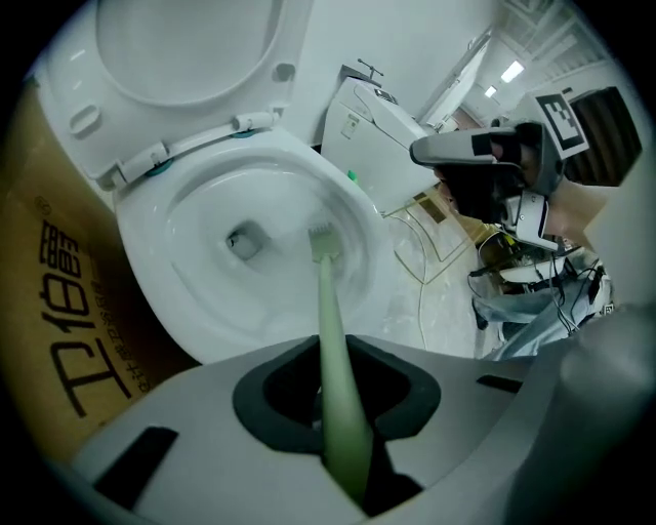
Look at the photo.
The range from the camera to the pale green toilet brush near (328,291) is 0.134 metres.
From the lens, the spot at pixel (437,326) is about 0.731 metres away.
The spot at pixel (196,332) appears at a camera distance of 0.119 metres.
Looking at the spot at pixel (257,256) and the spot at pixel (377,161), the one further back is the spot at pixel (377,161).
